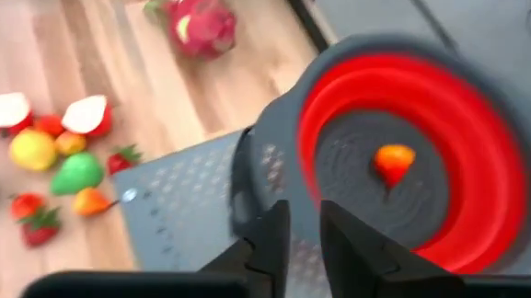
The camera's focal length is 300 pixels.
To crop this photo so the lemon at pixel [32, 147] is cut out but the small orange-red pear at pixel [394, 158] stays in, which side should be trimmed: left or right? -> Left
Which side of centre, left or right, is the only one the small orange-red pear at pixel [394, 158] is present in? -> Right
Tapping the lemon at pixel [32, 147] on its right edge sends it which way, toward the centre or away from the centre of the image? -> Away from the centre
